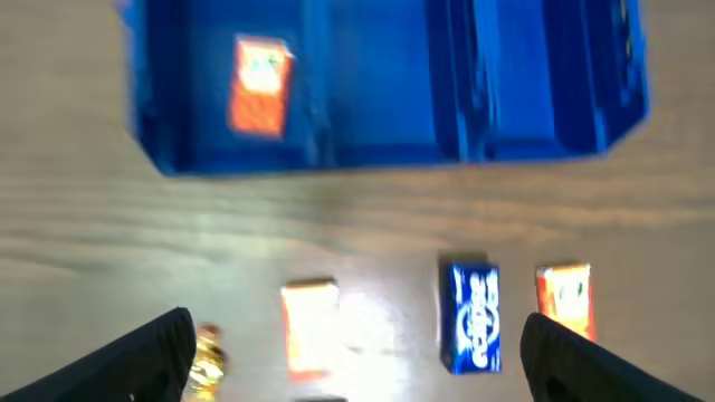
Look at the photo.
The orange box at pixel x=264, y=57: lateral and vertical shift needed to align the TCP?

7.0 centimeters left / 5.3 centimeters up

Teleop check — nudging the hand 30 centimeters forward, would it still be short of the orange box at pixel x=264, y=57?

no

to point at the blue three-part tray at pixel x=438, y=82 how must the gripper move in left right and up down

5.2 centimeters right / 3.4 centimeters up

